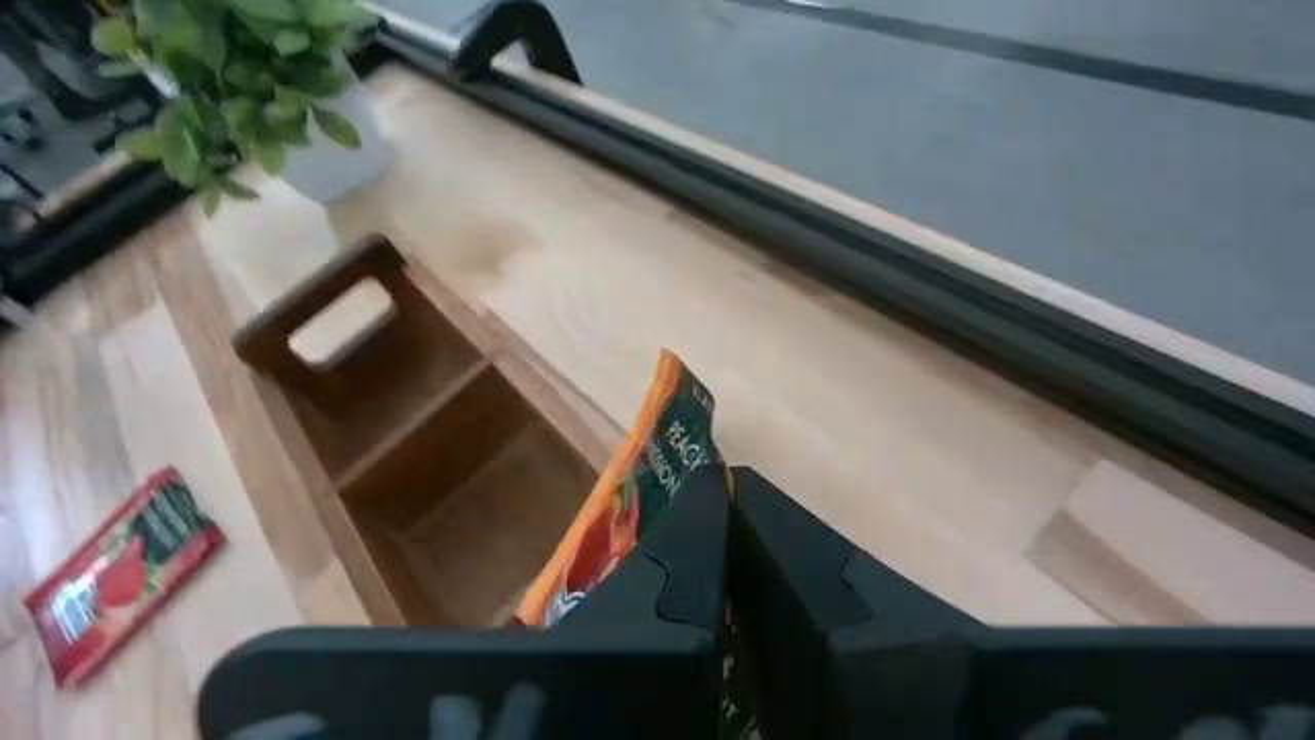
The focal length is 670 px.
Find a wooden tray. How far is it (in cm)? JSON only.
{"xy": [459, 475], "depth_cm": 24.2}
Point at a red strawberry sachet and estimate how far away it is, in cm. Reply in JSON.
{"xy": [157, 537], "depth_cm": 28.1}
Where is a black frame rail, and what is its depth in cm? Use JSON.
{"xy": [1203, 422], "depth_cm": 17.6}
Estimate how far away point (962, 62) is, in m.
1.699
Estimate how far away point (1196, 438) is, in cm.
17.6
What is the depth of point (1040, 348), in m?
0.203
